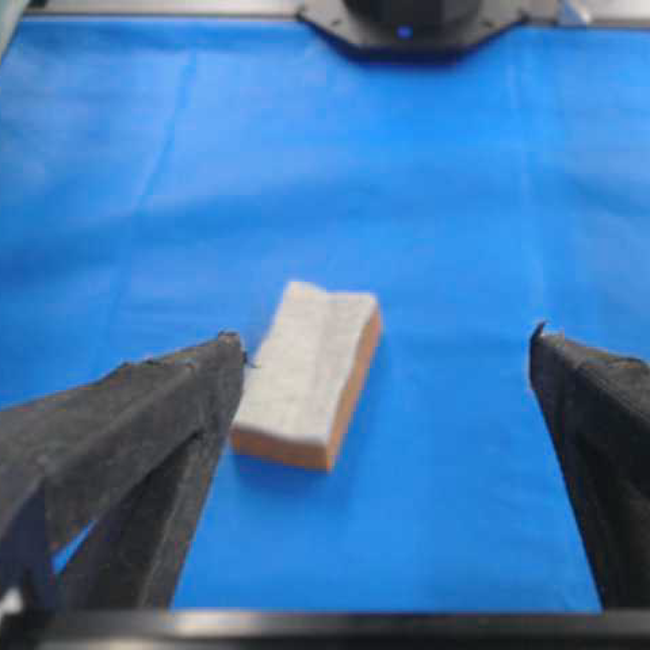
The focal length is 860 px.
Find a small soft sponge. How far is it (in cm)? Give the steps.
Position in the image: (302, 386)
Edge pixels: (254, 356), (359, 392)
Apparent span = √((359 - 254)² + (392 - 356)²) = 111 px
True span ≈ 6.2 cm
Depth = focal length × true span / apparent span = 860 × 6.2 / 111 = 48.0 cm
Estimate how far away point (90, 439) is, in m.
0.10
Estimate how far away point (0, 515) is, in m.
0.09
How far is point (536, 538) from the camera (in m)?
0.43
